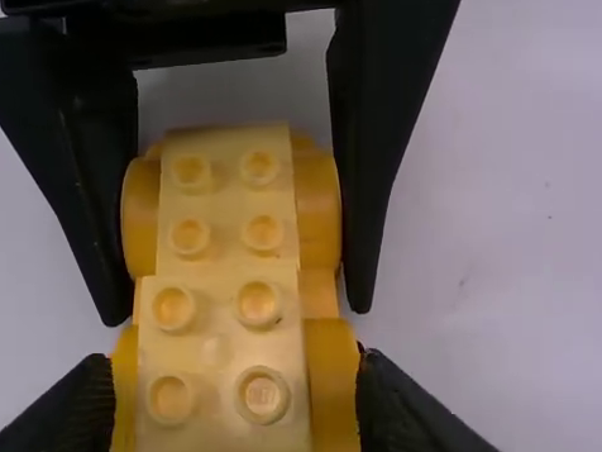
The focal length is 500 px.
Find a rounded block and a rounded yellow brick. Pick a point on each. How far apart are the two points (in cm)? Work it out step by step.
Rounded block: at (258, 304), depth ≈ 9.9 cm
Rounded yellow brick: at (263, 393), depth ≈ 9.3 cm
Gap across the image ≈ 1.5 cm
Depth gap = 9.9 - 9.3 = 0.6 cm
Distance = sqrt(gap across the image^2 + depth gap^2) = sqrt(1.5^2 + 0.6^2) = 1.6 cm
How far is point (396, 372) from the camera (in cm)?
8.6
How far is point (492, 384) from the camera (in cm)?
12.9
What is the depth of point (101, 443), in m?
0.092
